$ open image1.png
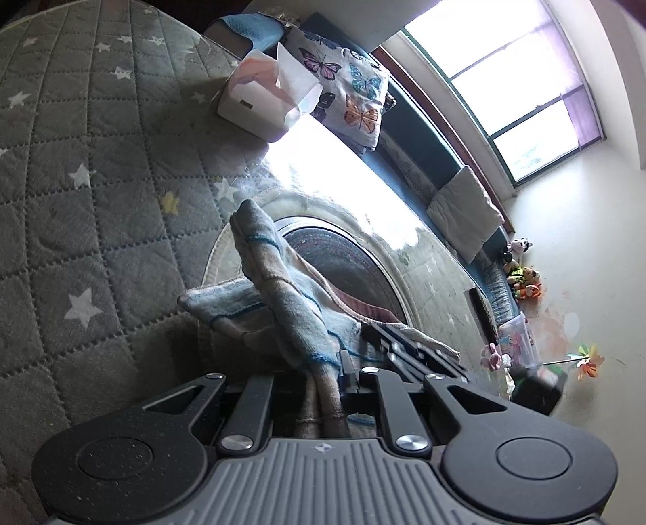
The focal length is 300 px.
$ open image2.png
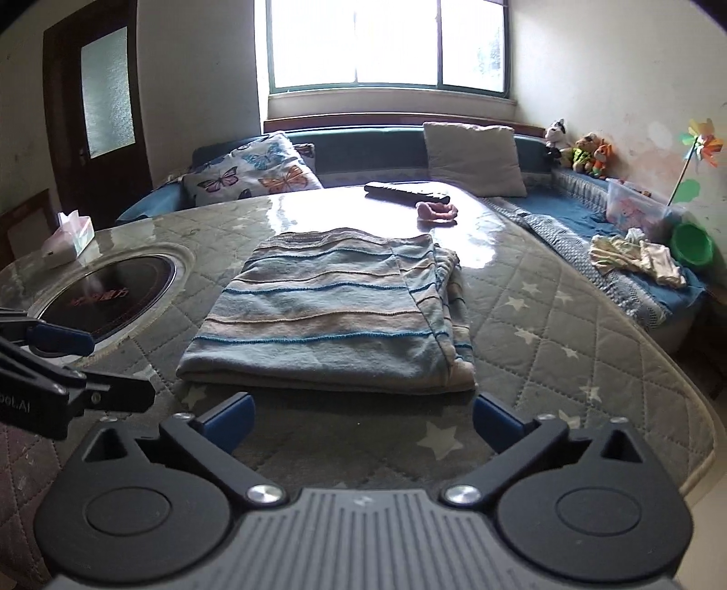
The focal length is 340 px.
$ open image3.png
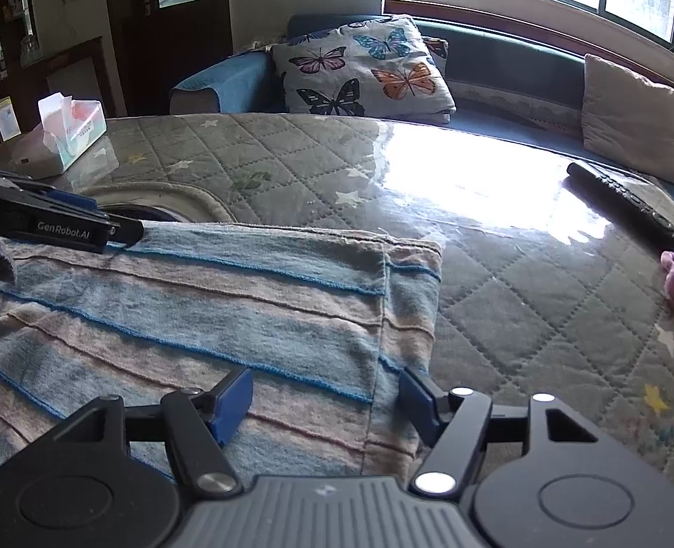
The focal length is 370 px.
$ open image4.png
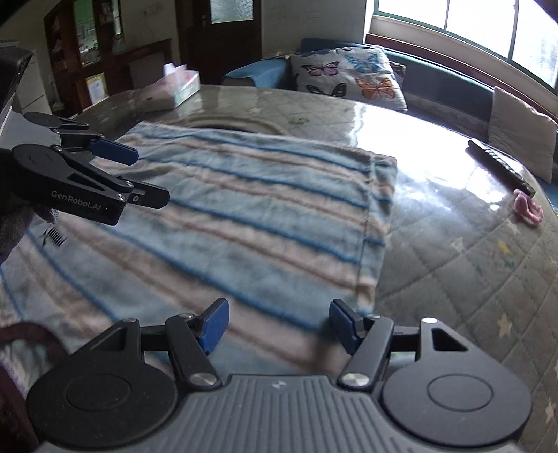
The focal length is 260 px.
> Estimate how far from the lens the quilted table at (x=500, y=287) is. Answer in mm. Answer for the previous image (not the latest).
218mm
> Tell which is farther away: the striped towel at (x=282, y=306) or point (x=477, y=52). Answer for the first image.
point (x=477, y=52)
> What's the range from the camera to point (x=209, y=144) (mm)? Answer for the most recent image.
331mm
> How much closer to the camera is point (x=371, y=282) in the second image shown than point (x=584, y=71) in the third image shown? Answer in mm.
924mm
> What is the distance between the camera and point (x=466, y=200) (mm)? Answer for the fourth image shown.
263mm
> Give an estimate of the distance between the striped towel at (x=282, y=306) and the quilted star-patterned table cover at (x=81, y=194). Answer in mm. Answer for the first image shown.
174mm
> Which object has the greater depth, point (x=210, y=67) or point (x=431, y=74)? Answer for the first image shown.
point (x=431, y=74)
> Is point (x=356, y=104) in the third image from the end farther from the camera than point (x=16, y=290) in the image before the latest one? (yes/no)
yes
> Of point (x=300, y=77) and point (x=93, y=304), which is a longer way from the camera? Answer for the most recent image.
point (x=300, y=77)
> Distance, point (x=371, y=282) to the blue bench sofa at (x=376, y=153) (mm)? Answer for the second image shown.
1802mm
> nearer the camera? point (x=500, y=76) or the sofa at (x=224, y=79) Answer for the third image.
the sofa at (x=224, y=79)
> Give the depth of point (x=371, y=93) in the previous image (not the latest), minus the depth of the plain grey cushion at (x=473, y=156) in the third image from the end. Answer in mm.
-572mm
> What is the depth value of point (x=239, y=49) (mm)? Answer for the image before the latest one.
1677mm
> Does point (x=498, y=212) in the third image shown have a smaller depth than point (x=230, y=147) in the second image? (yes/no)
yes
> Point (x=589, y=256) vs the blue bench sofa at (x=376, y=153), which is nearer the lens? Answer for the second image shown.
point (x=589, y=256)
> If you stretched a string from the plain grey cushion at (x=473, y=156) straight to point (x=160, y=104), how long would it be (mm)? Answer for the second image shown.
1998mm
